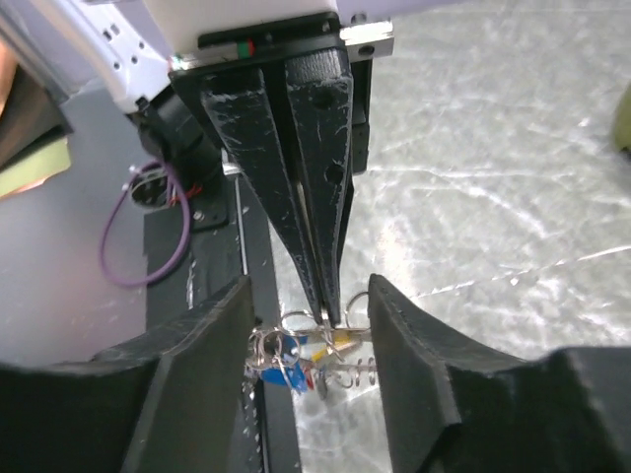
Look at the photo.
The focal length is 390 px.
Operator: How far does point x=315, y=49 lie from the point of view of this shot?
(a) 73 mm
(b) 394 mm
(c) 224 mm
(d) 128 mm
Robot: d
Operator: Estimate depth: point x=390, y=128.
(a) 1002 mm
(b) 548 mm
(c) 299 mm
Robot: b
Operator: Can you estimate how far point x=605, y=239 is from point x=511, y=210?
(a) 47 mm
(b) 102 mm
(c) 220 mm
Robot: b
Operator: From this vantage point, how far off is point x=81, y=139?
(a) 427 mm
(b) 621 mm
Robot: b
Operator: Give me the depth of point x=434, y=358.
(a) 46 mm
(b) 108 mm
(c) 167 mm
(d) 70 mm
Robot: d
